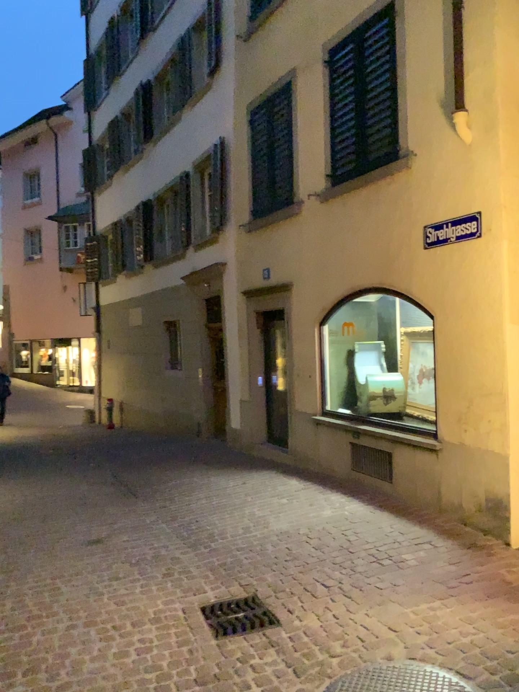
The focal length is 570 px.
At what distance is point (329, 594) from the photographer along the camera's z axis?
3564 mm

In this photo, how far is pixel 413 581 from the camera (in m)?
3.69

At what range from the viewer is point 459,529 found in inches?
183

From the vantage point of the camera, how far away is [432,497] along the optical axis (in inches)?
194

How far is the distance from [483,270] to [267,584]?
2898 millimetres

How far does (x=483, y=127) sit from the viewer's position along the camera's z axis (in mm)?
4508

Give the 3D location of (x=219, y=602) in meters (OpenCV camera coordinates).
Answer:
(-0.25, 1.65, 3.57)

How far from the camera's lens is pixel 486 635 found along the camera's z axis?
2961mm

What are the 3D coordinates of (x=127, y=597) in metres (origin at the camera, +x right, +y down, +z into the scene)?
(-0.84, 1.66, 3.68)

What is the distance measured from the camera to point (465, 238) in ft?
15.2

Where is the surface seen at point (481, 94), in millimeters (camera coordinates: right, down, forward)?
(1756, -1922, 4512)

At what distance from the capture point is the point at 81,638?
3.16 meters

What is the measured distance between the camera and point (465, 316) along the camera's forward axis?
4695mm

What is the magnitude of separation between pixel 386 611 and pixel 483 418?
192 cm
